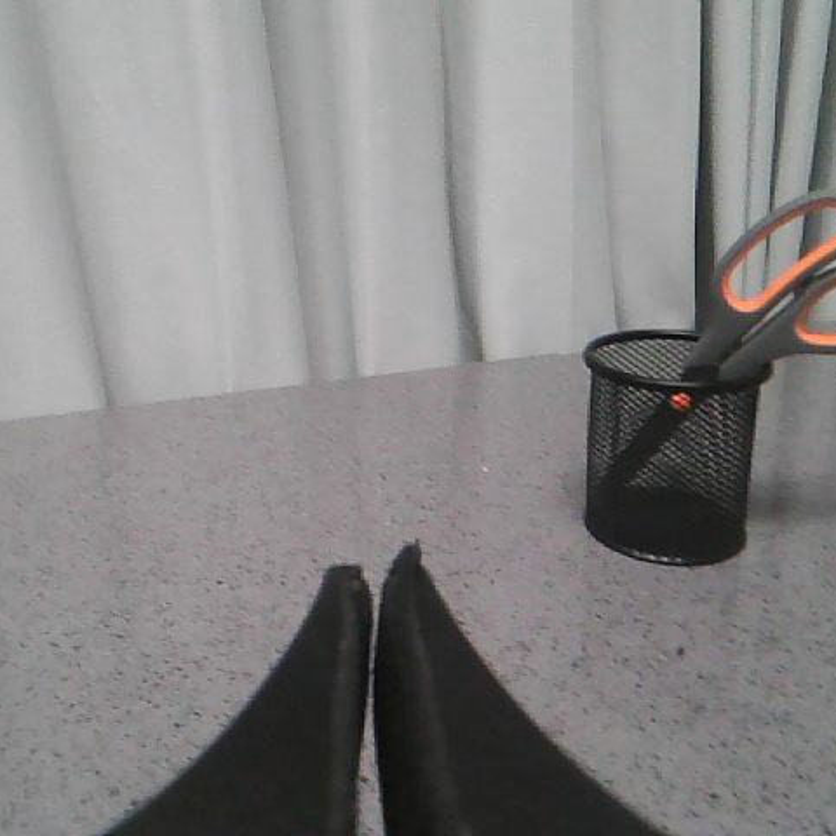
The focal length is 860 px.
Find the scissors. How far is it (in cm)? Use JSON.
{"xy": [760, 330], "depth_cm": 41.4}
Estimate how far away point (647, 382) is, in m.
0.401
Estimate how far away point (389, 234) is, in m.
0.677
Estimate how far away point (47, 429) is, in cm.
61.6
